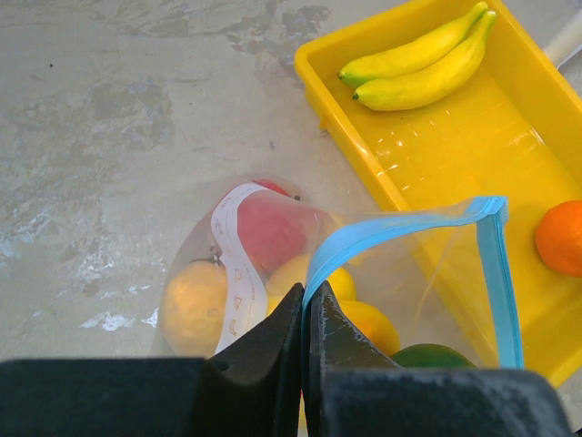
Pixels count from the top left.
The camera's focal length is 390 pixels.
From where this photo was taken, how far away is the orange near column 579, row 238? Roughly is fine.
Answer:
The camera is 326mm from the orange near column 579, row 238.
Is the surface at column 219, row 21 farther from the camera than the red fruit near column 265, row 228?
Answer:
Yes.
How far off is the orange near column 579, row 238 from the red fruit near column 265, row 228? Roughly is fine.
Answer:
Around 282mm.
